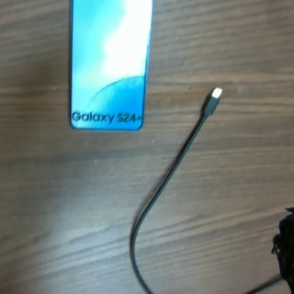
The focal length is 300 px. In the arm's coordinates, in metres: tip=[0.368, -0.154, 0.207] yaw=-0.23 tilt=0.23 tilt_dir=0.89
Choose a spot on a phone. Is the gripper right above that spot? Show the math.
Phone: pixel (109, 46)
Going straight down, the gripper lands at: (95, 110)
Error right in the picture ≈ 0.014 m
Error up in the picture ≈ 0.062 m
Picture right, in the arm's axes = (cos(yaw), sin(yaw)) = (cos(-0.23), sin(-0.23)) = (0.974, -0.228)
Picture up, in the arm's axes = (-sin(yaw), cos(yaw)) = (0.228, 0.974)
Move = error right × picture right + error up × picture up = 0.014 × (0.974, -0.228) + 0.062 × (0.228, 0.974) = (0.028, 0.057) m
Goal = tip + move = (0.368, -0.154) + (0.028, 0.057) = (0.396, -0.097) m
Distance to move = √(0.028² + 0.057²) = 0.064 m
Lined up (within 0.02 m)? 0.064 ≥ 0.02, so no
